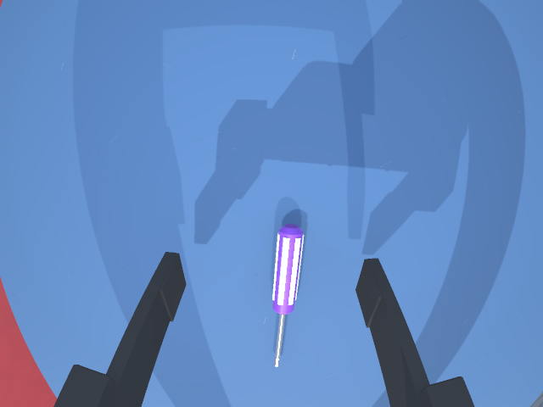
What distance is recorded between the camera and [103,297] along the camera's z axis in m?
0.184

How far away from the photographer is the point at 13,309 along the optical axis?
0.207 meters

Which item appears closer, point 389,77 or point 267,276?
point 389,77

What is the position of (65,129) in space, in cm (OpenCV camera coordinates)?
(-15.4, -5.6, 15.2)

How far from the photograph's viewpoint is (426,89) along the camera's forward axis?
136 mm

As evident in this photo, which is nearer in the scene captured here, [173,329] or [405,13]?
[405,13]

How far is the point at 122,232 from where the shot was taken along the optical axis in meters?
0.168

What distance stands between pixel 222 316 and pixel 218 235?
0.209 feet

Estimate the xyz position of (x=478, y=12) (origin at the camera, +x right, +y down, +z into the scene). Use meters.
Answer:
(0.152, -0.140, 0.116)

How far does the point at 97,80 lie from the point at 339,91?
161 mm

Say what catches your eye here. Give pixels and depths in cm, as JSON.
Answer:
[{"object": "screwdriver", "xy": [286, 275], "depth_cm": 15.2}]

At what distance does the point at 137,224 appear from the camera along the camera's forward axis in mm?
166

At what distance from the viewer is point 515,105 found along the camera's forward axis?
130 mm

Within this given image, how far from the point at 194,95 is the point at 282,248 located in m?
0.104

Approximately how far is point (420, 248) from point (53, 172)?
0.280 m

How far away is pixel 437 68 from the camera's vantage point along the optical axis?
13.1 centimetres

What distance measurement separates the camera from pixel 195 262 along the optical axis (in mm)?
169
